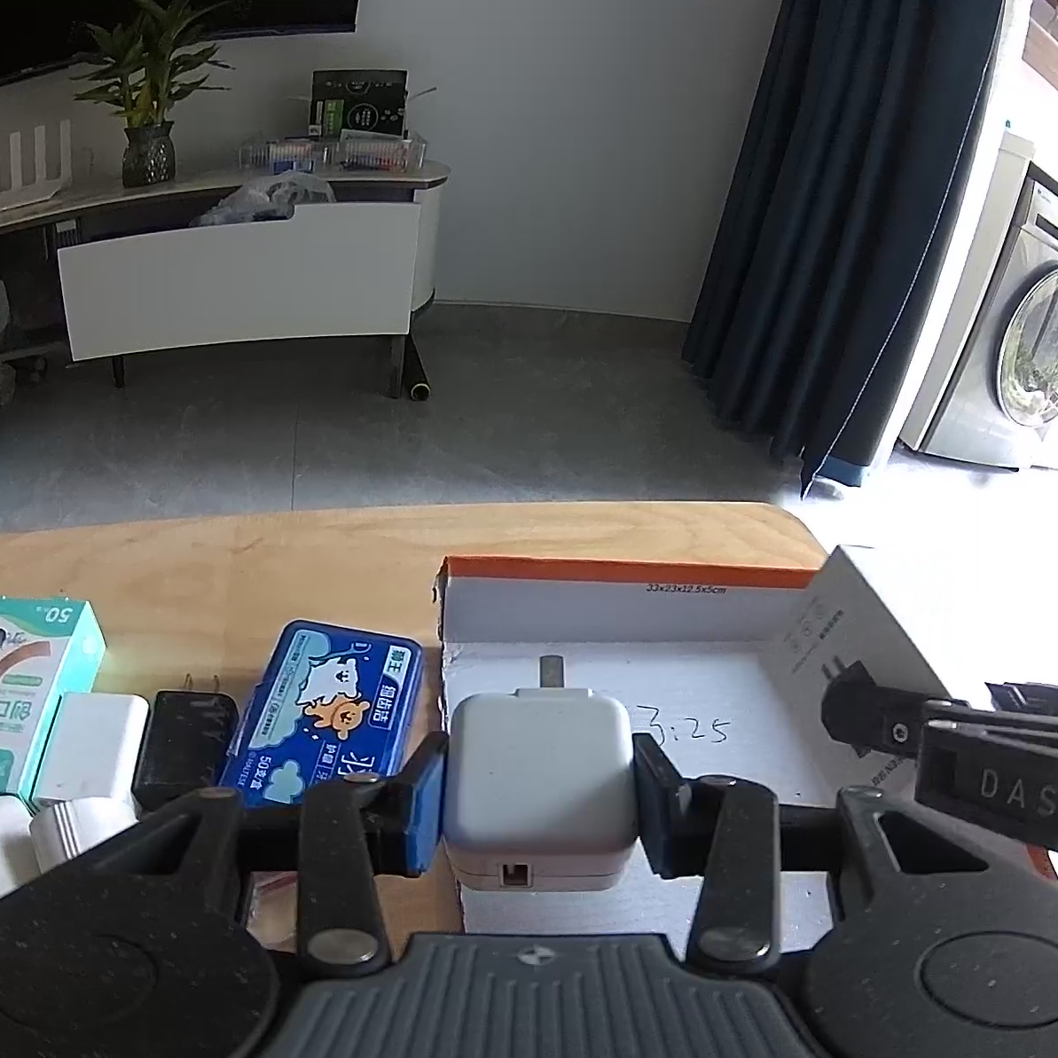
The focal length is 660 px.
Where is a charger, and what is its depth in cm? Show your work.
Location: (541, 778)
Endpoints: (445, 774), (633, 774)
Size in pixels = 633 - 445 = 188 px
True size ≈ 3.7 cm
Distance from the camera = focal length × true size / size in pixels = 660 × 3.7 / 188 = 13.0 cm
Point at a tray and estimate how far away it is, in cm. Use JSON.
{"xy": [616, 574], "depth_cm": 28.6}
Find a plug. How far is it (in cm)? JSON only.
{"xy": [186, 742], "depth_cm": 21.3}
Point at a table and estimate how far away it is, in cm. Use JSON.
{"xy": [191, 569], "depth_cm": 30.3}
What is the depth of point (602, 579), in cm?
28.6
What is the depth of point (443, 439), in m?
1.13
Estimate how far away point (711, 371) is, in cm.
144.6
